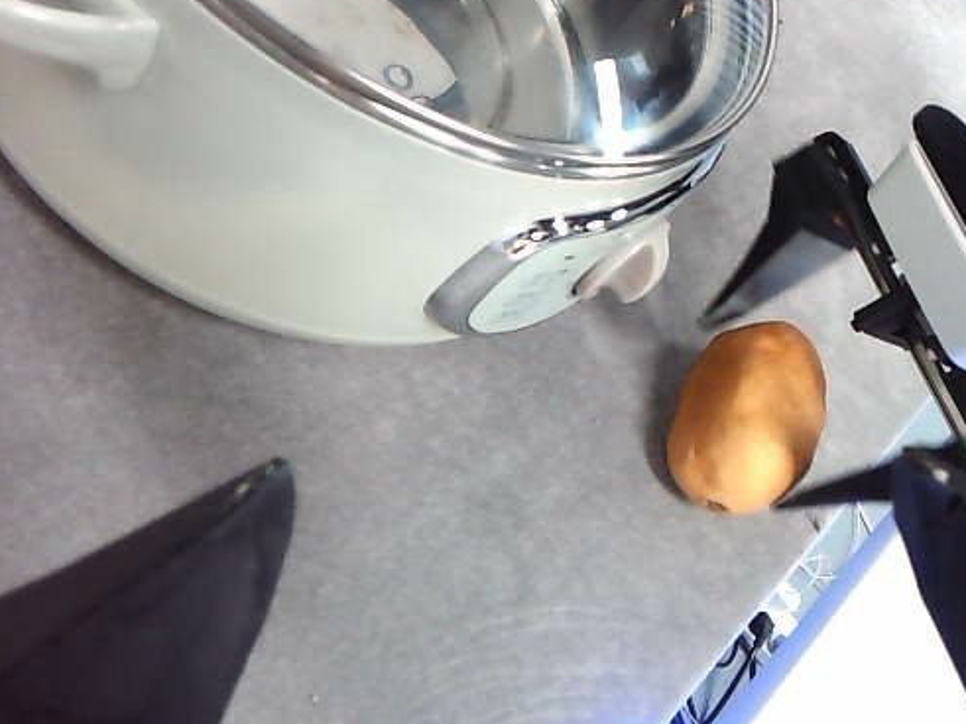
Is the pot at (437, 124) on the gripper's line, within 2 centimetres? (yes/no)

no

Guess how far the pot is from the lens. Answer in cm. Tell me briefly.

Looks like 21 centimetres.

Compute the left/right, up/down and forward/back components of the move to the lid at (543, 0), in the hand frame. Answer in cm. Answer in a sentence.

Shift 2 centimetres to the left, 6 centimetres up and 29 centimetres forward.

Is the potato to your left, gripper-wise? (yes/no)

no

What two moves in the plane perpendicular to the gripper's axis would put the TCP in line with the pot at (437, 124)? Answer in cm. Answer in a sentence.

The gripper should go 4 centimetres to the left and 4 centimetres up.

